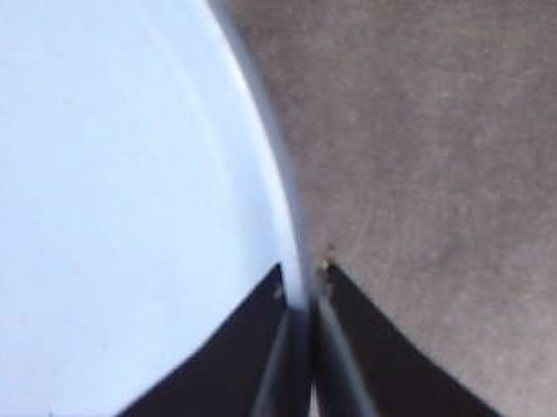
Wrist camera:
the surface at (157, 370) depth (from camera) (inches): 6.6
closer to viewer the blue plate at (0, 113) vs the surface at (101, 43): surface at (101, 43)
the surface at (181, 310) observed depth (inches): 6.3
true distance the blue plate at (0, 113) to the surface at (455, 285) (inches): 7.2
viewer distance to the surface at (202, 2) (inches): 4.8
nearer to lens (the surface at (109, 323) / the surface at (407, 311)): surface at (109, 323)
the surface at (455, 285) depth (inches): 11.3
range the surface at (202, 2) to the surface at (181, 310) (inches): 2.7
